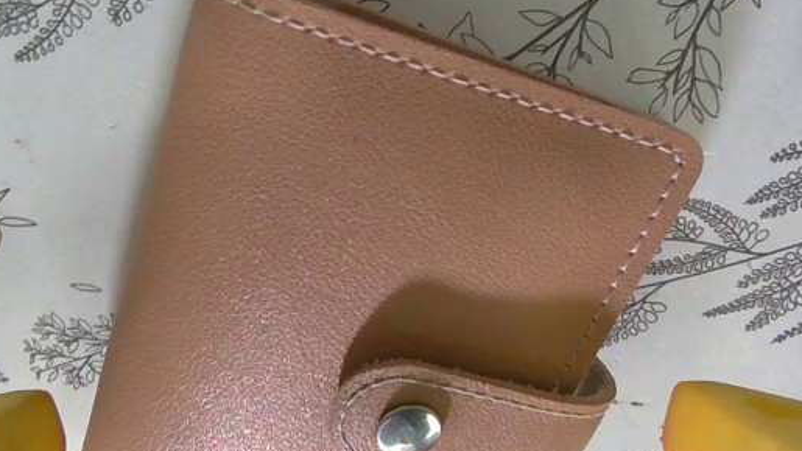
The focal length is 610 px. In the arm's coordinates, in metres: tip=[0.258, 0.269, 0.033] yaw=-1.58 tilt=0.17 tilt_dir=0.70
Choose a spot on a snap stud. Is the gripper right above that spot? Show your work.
Snap stud: at (410, 431)
Where the gripper would land: (365, 418)
Error right in the picture: about 0.006 m
Error up in the picture: about -0.002 m
Picture right, in the arm's axes = (cos(yaw), sin(yaw)) = (cos(-1.58), sin(-1.58)) = (-0.009, -1.000)
Picture up, in the arm's axes = (-sin(yaw), cos(yaw)) = (1.000, -0.009)
Move = error right * picture right + error up * picture up = 0.006 * (-0.009, -1.000) + (-0.002) * (1.000, -0.009) = (-0.002, -0.006) m
New position = tip + move = (0.258, 0.269) + (-0.002, -0.006) = (0.256, 0.263) m
Distance to move = sqrt((-0.002)^2 + (-0.006)^2) = 0.006 m
Lined up (within 0.02 m)? 0.006 < 0.02, so yes
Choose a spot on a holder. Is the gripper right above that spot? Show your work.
Holder: at (385, 282)
Where the gripper would land: (365, 418)
Error right in the picture: about 0.003 m
Error up in the picture: about 0.022 m
Picture right, in the arm's axes = (cos(yaw), sin(yaw)) = (cos(-1.58), sin(-1.58)) = (-0.009, -1.000)
Picture up, in the arm's axes = (-sin(yaw), cos(yaw)) = (1.000, -0.009)
Move = error right * picture right + error up * picture up = 0.003 * (-0.009, -1.000) + 0.022 * (1.000, -0.009) = (0.022, -0.003) m
New position = tip + move = (0.258, 0.269) + (0.022, -0.003) = (0.280, 0.266) m
Distance to move = sqrt(0.022^2 + (-0.003)^2) = 0.022 m
Lined up (within 0.02 m)? 0.022 >= 0.02, so no
